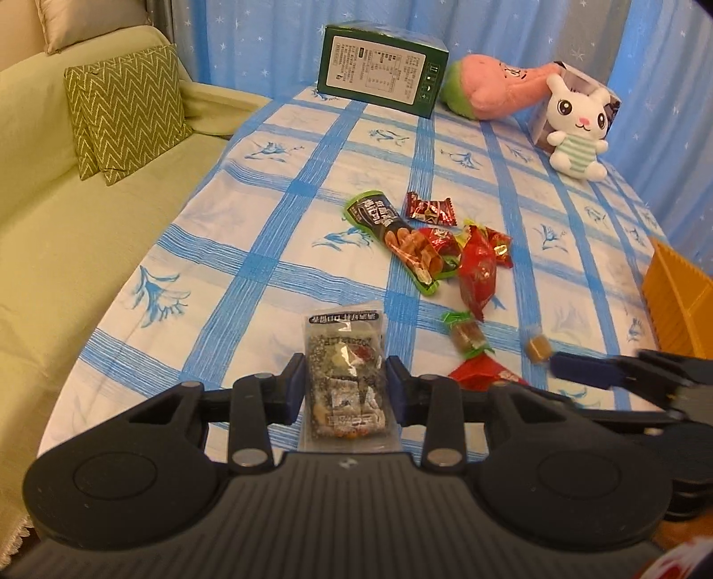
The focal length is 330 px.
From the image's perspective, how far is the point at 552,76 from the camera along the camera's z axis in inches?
17.38

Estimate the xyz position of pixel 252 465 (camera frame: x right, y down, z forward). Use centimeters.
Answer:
(-1.9, 3.7, 5.7)

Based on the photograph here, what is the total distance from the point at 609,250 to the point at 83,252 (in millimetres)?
1075

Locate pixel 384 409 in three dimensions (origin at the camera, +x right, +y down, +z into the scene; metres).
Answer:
(0.016, 0.055, 0.135)

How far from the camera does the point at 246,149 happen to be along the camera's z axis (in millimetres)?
358

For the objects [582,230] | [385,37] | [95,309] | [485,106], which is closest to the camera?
[582,230]

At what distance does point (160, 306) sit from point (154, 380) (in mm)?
59

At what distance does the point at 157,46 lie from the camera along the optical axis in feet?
2.65

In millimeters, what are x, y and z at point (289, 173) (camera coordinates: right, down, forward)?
(-63, -117, 346)

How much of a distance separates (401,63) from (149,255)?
1.535ft

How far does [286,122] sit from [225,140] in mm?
751

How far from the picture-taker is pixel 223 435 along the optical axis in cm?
17.4

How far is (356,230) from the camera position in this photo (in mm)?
306

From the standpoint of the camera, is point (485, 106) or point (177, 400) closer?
point (177, 400)

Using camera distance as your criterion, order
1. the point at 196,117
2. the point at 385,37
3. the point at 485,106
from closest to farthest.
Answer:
the point at 385,37 < the point at 485,106 < the point at 196,117

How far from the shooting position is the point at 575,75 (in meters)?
0.42

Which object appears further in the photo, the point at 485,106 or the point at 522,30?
the point at 522,30

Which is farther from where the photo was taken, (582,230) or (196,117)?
(196,117)

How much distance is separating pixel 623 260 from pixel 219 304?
1.702 feet

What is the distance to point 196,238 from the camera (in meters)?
0.27

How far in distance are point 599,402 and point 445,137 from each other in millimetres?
425

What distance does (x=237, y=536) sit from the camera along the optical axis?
39 millimetres

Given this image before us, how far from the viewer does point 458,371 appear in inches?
8.48
